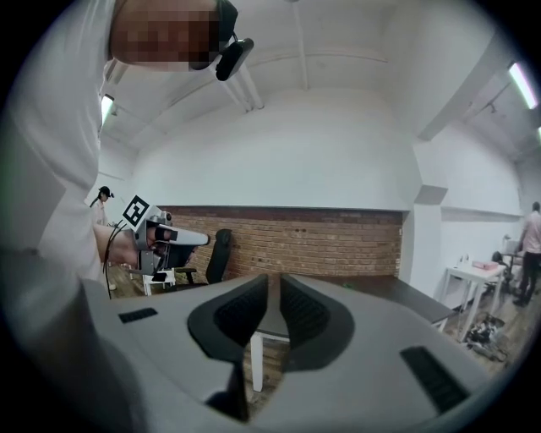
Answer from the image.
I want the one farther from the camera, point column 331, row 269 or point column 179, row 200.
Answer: Point column 179, row 200.
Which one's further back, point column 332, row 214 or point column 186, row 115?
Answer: Point column 186, row 115.
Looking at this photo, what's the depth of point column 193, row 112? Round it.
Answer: 6 feet.
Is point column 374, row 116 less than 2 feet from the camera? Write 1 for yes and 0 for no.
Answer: 0
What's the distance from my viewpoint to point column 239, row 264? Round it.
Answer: 5 feet.
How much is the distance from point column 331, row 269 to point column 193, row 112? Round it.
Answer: 10 feet.
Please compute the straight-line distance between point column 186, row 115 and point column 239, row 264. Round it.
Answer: 9 feet.
